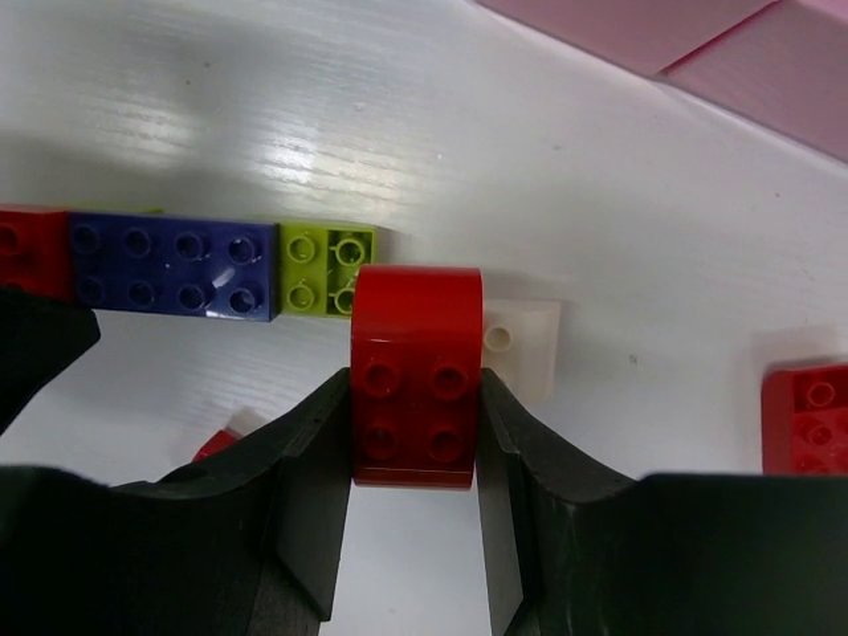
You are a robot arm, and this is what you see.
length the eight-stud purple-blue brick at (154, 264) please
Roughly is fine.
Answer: 0.06 meters
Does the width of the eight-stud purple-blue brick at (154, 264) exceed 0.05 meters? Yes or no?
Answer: No
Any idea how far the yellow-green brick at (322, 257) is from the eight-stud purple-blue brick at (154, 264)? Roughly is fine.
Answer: 0.05 meters
